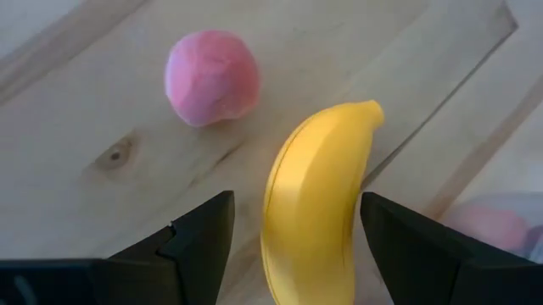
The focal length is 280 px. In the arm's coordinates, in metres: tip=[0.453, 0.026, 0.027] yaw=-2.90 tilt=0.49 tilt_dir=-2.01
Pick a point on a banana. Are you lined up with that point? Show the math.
Banana: pixel (319, 166)
Where the gripper would land: (299, 203)
Error right in the picture ≈ 0.002 m
Error up in the picture ≈ 0.015 m
Picture right, in the arm's axes = (cos(yaw), sin(yaw)) = (cos(-2.90), sin(-2.90)) = (-0.971, -0.239)
Picture up, in the arm's axes = (-sin(yaw), cos(yaw)) = (0.239, -0.971)
Move = error right * picture right + error up * picture up = 0.002 * (-0.971, -0.239) + 0.015 * (0.239, -0.971) = (0.002, -0.015) m
New position = tip + move = (0.453, 0.026) + (0.002, -0.015) = (0.455, 0.011) m
Length of the move = sqrt(0.002^2 + (-0.015)^2) = 0.015 m
Lined up (within 0.02 m)? 0.015 < 0.02, so yes
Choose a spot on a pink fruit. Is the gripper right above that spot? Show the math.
Pink fruit: pixel (212, 71)
Where the gripper would land: (299, 203)
Error right in the picture ≈ -0.035 m
Error up in the picture ≈ 0.046 m
Picture right, in the arm's axes = (cos(yaw), sin(yaw)) = (cos(-2.90), sin(-2.90)) = (-0.971, -0.239)
Picture up, in the arm's axes = (-sin(yaw), cos(yaw)) = (0.239, -0.971)
Move = error right * picture right + error up * picture up = -0.035 * (-0.971, -0.239) + 0.046 * (0.239, -0.971) = (0.045, -0.036) m
New position = tip + move = (0.453, 0.026) + (0.045, -0.036) = (0.498, -0.010) m
Length of the move = sqrt(0.045^2 + (-0.036)^2) = 0.058 m
Lined up (within 0.02 m)? 0.058 >= 0.02, so no
